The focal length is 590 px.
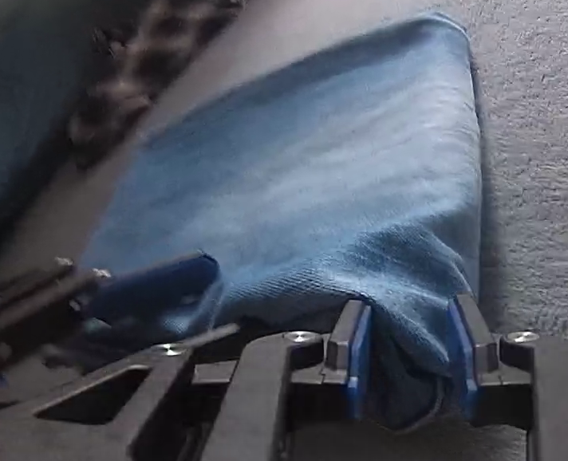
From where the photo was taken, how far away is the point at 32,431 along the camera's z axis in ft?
0.23

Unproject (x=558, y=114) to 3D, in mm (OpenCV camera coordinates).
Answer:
(120, -51, 241)

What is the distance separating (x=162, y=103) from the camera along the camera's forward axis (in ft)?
2.08

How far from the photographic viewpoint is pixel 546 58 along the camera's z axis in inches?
10.64

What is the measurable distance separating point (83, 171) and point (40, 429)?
0.61 m

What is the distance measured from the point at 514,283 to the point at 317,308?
8.9 cm

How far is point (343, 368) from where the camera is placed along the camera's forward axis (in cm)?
9.9

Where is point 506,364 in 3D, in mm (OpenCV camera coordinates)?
(38, 24, 98)

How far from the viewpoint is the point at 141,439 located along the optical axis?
72 mm

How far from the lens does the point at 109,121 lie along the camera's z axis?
620 millimetres

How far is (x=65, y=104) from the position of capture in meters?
0.75

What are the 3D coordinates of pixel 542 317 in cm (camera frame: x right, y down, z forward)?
(8.6, 3.1, 18.6)

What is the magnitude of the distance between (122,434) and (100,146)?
58.7cm

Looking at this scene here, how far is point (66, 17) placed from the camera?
2.670ft

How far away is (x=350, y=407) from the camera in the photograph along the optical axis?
0.10 meters
